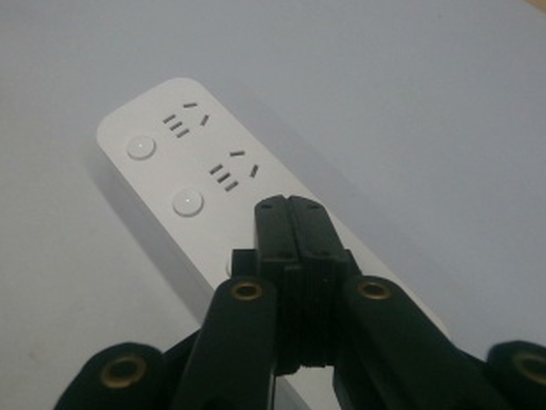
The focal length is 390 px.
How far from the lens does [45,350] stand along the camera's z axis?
0.18m

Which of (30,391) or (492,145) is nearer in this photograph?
(30,391)

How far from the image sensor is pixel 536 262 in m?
0.22

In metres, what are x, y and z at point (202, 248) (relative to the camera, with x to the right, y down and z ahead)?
(-0.033, 0.020, 0.176)

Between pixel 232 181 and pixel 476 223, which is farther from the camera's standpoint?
pixel 476 223

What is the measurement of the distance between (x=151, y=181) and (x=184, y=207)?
0.02 metres

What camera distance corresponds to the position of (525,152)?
0.832ft

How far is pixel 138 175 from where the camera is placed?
190 mm

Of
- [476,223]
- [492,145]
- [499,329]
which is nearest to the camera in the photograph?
[499,329]

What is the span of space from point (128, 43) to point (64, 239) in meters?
0.15

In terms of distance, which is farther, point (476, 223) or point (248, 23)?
point (248, 23)

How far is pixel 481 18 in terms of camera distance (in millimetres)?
307

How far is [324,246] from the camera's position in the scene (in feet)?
0.27

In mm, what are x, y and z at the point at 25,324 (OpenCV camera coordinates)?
(-124, 60, 183)

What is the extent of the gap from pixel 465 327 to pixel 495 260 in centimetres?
4.4

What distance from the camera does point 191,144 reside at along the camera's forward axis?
0.20m

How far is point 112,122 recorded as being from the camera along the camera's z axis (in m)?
0.20

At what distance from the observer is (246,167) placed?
196 mm

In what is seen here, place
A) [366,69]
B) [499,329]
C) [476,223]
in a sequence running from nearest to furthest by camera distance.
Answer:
[499,329] < [476,223] < [366,69]

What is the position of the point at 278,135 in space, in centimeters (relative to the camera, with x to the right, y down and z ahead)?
(0.3, -4.5, 24.6)

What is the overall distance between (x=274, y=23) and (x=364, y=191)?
5.98 inches

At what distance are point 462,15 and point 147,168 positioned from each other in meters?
0.27

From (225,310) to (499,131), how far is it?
0.26 m
